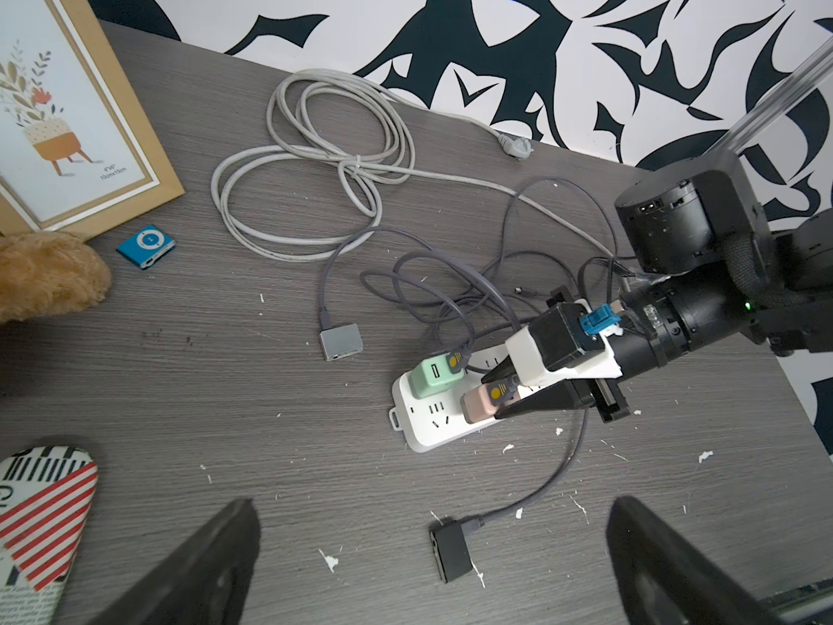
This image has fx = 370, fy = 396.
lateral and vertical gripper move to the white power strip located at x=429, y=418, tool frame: right by 0.1 inches and down by 6.1 inches
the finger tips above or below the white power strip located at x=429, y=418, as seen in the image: below
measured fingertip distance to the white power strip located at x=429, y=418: 10.3 inches
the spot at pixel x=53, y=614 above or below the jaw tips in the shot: below
